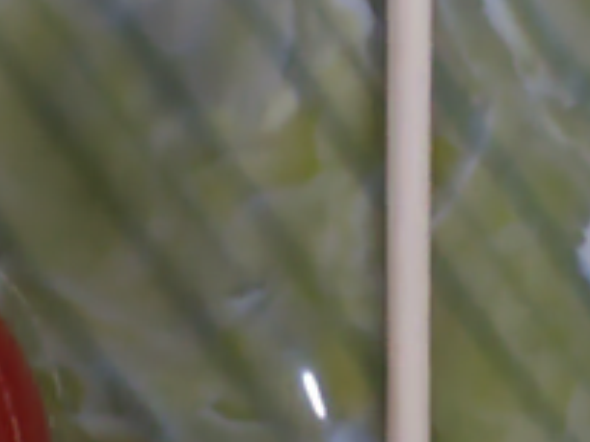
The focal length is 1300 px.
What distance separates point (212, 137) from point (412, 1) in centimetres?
8.4

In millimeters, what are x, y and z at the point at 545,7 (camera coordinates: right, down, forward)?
(89, -76, 475)

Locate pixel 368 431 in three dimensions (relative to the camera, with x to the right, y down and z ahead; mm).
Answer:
(27, 77, 481)

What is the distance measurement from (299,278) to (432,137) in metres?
0.070

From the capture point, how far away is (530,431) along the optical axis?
1.600 ft

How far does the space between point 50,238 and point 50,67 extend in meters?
0.061

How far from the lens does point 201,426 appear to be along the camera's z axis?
47.3 centimetres

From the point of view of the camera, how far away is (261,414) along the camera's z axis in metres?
0.476

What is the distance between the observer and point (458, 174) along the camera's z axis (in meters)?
0.477

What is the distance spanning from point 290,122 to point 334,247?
48mm

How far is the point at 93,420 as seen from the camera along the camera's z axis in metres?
0.469

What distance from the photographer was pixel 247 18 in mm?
463

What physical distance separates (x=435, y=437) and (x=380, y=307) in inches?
2.05

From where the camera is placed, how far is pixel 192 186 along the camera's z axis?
18.35 inches

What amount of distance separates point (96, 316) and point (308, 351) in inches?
3.05

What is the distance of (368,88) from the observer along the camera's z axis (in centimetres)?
47.1

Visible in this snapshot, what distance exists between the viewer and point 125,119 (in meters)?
0.461

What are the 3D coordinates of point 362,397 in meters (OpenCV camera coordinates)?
(0.025, 0.064, 0.480)
